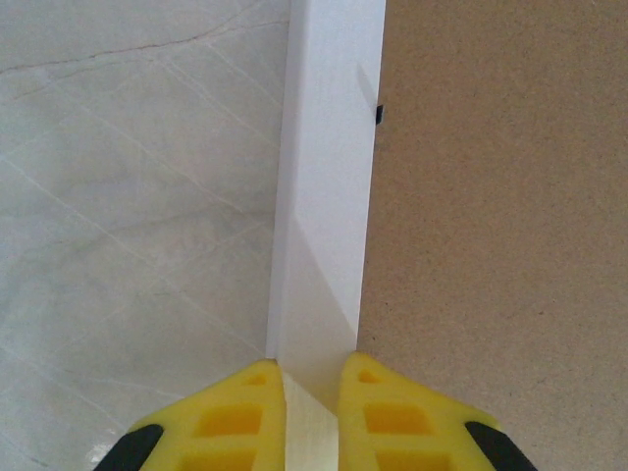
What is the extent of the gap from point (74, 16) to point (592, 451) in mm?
214

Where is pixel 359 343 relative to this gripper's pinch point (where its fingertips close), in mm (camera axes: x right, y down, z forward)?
(15, -3, 24)

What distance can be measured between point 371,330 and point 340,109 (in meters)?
0.065

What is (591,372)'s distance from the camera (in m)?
0.136

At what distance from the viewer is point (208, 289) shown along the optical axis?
0.106 m

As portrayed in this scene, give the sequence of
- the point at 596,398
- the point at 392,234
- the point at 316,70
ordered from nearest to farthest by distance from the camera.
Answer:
the point at 316,70
the point at 392,234
the point at 596,398

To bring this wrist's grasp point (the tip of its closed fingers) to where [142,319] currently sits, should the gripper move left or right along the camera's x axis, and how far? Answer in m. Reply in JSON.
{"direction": "left", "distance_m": 0.045}

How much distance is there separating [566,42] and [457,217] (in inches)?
2.67

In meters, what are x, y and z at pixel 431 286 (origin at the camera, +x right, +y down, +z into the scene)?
(0.038, 0.015, 0.120)

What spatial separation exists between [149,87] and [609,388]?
0.182 meters

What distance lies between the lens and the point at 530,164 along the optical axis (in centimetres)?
12.4

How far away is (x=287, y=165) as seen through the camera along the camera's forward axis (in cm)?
9.2

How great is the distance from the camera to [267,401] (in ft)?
0.232

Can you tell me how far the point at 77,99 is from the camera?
9.6 centimetres

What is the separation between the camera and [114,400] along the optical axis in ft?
0.339

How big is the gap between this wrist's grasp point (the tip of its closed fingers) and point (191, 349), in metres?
0.036

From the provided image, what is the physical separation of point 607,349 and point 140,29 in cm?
18.2

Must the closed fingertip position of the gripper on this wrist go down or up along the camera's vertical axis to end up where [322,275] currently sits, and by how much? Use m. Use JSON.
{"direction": "up", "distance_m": 0.026}

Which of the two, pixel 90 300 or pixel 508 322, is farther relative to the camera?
pixel 508 322

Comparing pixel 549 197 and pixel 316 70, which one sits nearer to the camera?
pixel 316 70

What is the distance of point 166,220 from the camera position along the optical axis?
0.102m

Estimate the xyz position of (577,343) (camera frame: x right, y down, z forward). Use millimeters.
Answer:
(95, 38, 134)

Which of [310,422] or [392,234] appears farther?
[392,234]

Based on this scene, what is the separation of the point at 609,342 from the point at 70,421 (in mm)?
176

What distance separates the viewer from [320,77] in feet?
0.290

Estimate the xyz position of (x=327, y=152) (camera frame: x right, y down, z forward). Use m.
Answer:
(0.004, -0.020, 0.090)

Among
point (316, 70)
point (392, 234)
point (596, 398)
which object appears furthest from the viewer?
point (596, 398)
